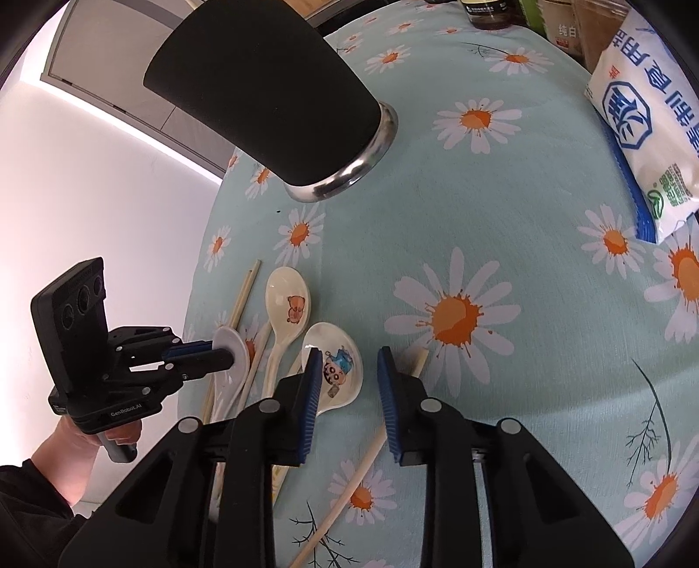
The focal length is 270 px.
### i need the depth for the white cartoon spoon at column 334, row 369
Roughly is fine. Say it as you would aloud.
fourteen centimetres

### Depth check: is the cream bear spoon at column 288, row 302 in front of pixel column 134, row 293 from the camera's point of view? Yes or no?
yes

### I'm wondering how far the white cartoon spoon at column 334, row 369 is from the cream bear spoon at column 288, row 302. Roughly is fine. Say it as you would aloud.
six centimetres

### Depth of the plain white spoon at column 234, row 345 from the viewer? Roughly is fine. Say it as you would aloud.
eighteen centimetres

